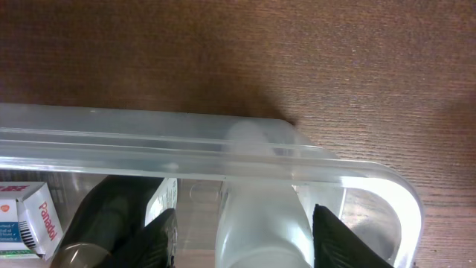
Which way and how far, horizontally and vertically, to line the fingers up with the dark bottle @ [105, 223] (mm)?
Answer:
53 mm left; 3 mm down
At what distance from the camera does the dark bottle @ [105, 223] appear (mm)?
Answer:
around 98 mm
